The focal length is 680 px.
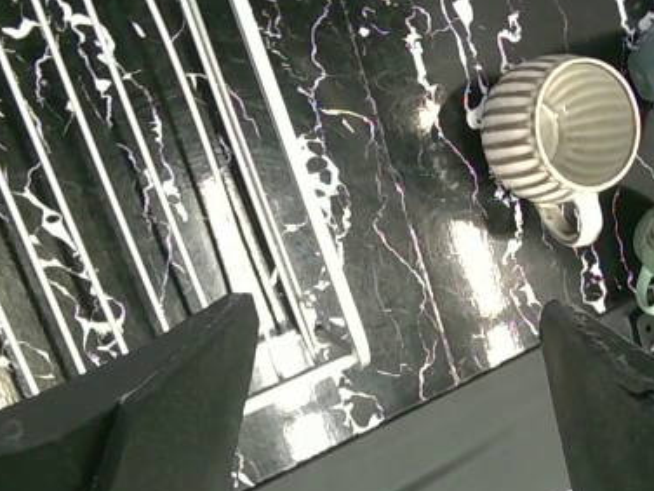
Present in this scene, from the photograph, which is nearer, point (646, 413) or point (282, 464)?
point (646, 413)

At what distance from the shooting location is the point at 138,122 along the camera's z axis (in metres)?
0.416

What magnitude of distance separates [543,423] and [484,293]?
116mm

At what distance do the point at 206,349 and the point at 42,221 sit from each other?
1.063ft

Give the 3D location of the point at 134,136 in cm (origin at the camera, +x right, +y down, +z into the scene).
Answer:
(-11.3, -6.5, 41.6)

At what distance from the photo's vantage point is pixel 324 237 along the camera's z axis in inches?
13.91

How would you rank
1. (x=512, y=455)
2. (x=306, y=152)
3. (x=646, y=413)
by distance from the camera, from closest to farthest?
(x=646, y=413), (x=306, y=152), (x=512, y=455)

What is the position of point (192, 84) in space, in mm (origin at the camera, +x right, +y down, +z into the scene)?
(-81, -99, 425)

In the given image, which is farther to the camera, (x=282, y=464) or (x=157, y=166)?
(x=282, y=464)

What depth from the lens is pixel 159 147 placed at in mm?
421

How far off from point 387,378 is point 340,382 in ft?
0.112

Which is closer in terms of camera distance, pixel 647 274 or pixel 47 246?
pixel 47 246

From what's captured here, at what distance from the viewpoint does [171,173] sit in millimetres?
424

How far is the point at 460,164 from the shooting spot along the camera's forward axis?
0.481 metres

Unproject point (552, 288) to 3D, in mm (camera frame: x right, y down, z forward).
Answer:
(174, 33, 510)

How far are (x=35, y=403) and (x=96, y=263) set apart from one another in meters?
0.336

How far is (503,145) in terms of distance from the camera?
1.437ft

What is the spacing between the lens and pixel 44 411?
0.086m

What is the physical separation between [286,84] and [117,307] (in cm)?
17.2

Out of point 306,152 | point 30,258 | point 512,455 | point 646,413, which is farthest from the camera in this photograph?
point 512,455

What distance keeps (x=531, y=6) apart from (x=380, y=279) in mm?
237

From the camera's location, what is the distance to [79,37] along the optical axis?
405mm

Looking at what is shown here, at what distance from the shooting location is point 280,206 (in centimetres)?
44.5
